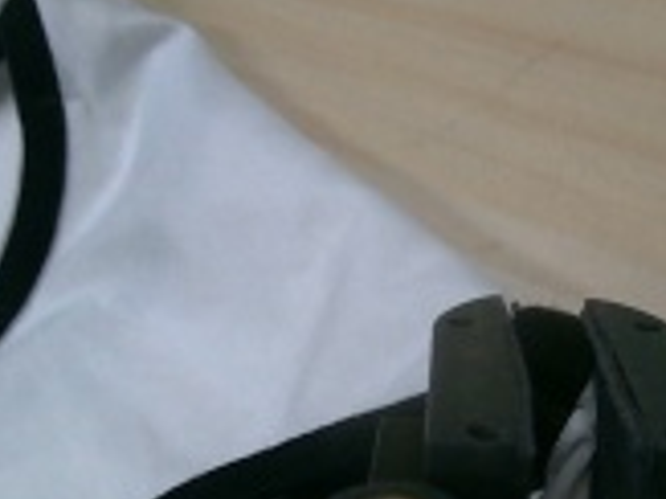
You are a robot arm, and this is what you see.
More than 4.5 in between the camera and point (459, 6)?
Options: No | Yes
Yes
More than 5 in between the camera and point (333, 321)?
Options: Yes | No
Yes
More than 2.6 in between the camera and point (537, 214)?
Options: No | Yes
Yes
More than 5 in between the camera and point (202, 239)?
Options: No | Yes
Yes
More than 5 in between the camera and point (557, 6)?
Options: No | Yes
Yes
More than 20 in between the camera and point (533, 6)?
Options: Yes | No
No
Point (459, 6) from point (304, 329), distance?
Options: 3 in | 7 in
3 in
